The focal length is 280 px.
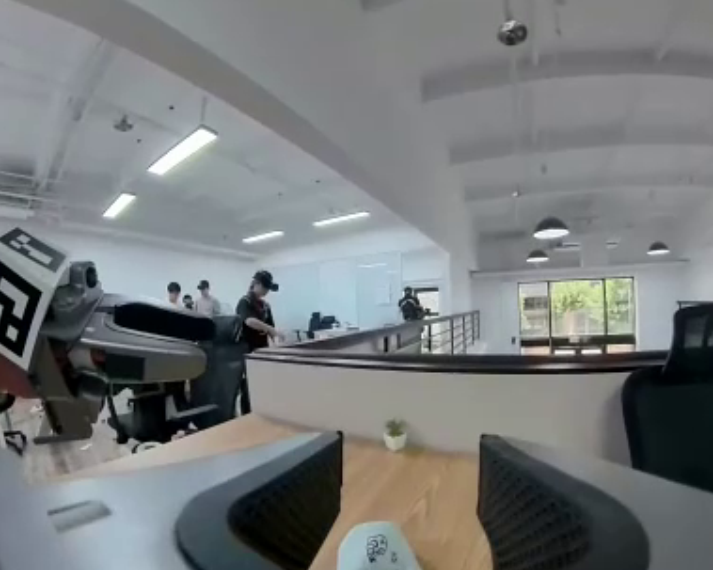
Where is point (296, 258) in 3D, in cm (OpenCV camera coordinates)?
(-144.8, -63.4, 688.6)

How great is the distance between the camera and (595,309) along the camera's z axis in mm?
4701

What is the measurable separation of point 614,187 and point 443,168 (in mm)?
3126

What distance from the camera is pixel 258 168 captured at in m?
4.643

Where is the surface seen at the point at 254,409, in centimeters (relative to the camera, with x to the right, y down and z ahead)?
(-44.9, 52.4, 115.3)

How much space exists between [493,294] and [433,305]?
1.580 meters

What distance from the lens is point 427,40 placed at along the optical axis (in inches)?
89.22

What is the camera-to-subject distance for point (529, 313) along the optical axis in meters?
5.394

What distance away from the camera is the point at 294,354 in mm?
1124

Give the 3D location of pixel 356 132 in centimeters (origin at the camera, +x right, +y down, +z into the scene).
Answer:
(-2.4, -107.7, 191.0)

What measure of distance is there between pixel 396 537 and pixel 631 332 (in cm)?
691.4

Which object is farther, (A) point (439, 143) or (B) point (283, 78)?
(A) point (439, 143)

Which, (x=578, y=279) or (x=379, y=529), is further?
(x=578, y=279)

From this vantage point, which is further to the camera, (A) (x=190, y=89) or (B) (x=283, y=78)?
(A) (x=190, y=89)

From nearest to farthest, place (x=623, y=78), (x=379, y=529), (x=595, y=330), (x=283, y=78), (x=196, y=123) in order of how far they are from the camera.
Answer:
(x=379, y=529) → (x=283, y=78) → (x=623, y=78) → (x=196, y=123) → (x=595, y=330)

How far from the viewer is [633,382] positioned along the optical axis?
440 mm

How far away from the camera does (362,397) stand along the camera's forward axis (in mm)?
876

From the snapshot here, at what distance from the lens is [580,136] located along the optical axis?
311.1 centimetres

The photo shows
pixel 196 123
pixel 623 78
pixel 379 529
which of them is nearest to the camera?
pixel 379 529

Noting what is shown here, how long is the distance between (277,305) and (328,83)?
5921 millimetres

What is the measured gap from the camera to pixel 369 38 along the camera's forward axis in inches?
81.57

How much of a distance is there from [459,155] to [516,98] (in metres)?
1.334

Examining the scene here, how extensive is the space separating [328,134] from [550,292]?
18.658 ft
